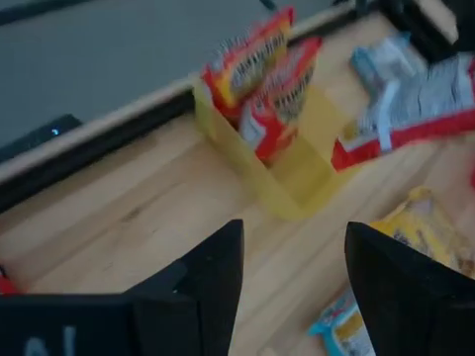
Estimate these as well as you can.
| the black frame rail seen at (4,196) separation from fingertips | 28.7 cm |
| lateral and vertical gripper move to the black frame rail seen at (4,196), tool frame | 23.8 cm left and 5.0 cm down |
